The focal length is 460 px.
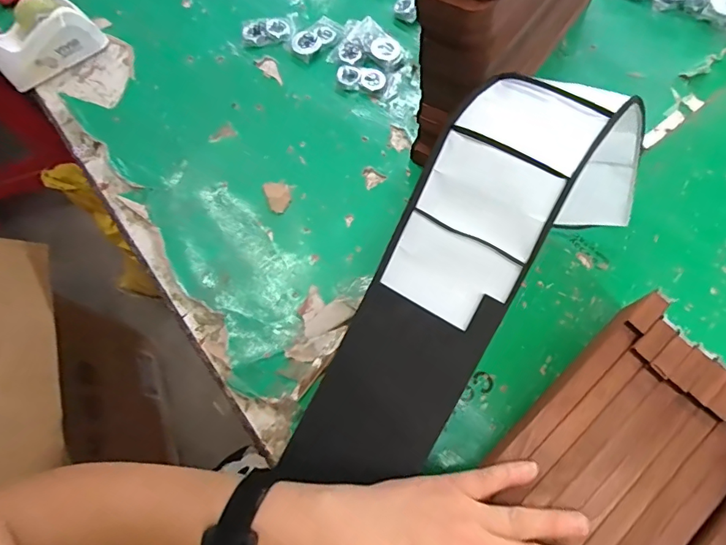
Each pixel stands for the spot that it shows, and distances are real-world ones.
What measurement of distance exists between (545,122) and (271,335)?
298mm

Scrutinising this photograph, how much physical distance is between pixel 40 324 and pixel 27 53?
1.046ft

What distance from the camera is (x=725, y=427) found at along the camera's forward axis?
12.76 inches

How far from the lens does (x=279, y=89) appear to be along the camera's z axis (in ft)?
1.821

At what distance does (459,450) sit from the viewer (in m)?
0.397

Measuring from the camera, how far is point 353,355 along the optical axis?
0.369m

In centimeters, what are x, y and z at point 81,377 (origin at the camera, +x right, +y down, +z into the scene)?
(-45.8, 17.0, 81.6)

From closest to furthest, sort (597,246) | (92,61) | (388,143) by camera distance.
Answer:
(597,246) → (388,143) → (92,61)

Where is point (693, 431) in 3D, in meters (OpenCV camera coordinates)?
(0.242, 0.116, 0.328)

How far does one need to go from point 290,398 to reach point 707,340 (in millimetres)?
386

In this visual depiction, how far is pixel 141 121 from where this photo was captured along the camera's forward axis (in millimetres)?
548

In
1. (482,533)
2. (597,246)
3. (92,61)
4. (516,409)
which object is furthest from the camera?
(92,61)

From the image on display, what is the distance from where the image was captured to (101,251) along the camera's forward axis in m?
1.122

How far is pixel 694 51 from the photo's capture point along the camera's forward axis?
52.6 cm

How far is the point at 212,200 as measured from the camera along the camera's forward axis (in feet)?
1.625

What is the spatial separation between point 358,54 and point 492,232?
0.356 metres

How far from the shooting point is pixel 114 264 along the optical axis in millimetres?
1136

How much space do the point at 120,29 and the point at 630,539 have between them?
757mm

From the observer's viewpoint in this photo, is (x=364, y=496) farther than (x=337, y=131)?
No

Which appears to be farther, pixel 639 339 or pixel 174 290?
pixel 174 290

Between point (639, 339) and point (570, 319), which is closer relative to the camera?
point (639, 339)

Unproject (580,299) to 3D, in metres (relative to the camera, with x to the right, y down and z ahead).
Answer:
(0.210, 0.025, 0.431)

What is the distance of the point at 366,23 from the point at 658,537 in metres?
0.583
